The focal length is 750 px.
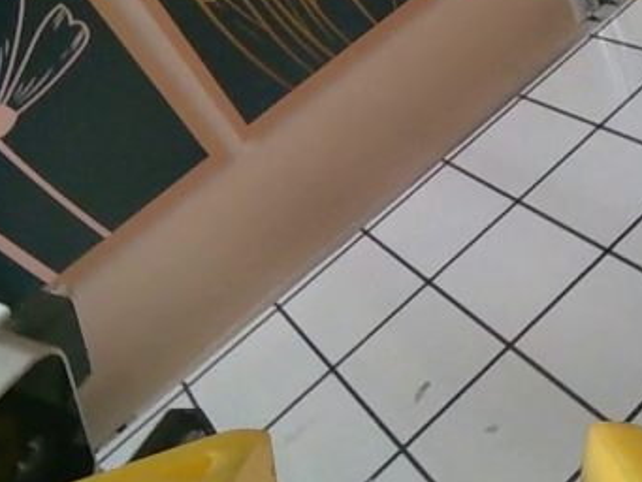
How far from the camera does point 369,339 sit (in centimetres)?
57.9

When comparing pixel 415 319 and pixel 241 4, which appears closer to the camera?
pixel 415 319

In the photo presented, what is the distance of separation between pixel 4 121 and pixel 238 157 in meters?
0.19

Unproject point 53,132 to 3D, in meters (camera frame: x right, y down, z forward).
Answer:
(-0.205, -0.085, 0.599)

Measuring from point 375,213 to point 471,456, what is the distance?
0.28m

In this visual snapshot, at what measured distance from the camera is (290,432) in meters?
0.56

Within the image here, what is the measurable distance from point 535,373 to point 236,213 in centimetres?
32.4

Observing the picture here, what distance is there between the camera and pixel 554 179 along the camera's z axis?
592 millimetres

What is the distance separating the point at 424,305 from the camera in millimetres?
574

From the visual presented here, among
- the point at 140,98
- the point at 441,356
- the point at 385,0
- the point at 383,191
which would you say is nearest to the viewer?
the point at 441,356

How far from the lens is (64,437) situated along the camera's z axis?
0.14 metres

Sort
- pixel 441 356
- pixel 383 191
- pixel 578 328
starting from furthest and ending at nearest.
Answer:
pixel 383 191
pixel 441 356
pixel 578 328

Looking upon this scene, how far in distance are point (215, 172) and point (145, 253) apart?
92 mm

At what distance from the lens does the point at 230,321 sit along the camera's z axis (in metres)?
0.70

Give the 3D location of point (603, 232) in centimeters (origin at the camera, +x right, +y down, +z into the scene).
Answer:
(20.9, -0.6, 53.0)

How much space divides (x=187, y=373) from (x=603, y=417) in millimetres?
370

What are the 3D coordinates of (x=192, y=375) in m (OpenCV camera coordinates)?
(-0.106, 0.112, 0.653)

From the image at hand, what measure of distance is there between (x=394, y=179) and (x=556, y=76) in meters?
0.19

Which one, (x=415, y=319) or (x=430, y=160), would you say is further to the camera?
(x=430, y=160)

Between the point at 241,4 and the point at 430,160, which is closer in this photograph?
the point at 241,4

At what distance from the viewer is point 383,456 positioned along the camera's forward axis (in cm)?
50.2

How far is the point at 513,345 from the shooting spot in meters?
0.51

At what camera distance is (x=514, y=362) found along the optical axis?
0.50 metres
